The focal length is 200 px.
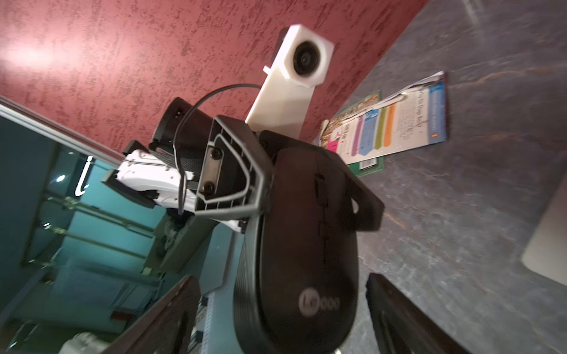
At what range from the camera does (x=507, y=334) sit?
0.194m

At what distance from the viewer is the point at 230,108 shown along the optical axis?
2.100 ft

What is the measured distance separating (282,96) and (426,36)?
0.525 m

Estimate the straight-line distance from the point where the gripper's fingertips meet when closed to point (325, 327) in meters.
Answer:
0.024

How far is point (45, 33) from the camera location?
485mm

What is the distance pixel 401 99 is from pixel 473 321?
365 millimetres

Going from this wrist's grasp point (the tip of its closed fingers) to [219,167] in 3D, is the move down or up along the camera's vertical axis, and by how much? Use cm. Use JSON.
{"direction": "up", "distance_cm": 5.4}

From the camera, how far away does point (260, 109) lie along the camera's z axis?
149mm

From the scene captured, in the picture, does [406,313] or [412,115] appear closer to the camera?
[406,313]

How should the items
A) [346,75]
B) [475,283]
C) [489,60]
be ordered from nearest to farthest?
[475,283] → [489,60] → [346,75]

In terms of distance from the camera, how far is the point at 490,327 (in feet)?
0.671

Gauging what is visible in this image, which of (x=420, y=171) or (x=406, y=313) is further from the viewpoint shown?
(x=420, y=171)

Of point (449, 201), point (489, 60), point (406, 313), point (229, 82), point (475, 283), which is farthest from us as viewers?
point (229, 82)

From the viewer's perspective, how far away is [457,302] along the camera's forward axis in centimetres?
23.2

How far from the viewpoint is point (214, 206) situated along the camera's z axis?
12.3 centimetres

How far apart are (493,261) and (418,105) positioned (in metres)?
0.269

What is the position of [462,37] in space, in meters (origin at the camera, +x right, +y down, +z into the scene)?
(0.356, -0.247, 0.386)

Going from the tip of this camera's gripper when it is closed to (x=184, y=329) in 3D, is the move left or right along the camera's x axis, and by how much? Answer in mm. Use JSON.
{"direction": "left", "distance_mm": 43}

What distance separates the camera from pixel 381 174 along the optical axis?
39.2 centimetres

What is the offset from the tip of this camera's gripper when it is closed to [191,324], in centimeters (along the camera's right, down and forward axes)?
(-4.3, 1.7, 0.0)

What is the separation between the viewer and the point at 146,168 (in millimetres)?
337

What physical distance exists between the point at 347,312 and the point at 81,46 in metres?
0.772

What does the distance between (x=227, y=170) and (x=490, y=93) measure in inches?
16.14

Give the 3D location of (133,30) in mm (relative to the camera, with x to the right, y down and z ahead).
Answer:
(-374, -341, 507)

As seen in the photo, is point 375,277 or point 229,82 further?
point 229,82

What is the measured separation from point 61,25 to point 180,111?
583 mm

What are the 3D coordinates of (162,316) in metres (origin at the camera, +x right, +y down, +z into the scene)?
(-0.042, 0.048, 0.071)
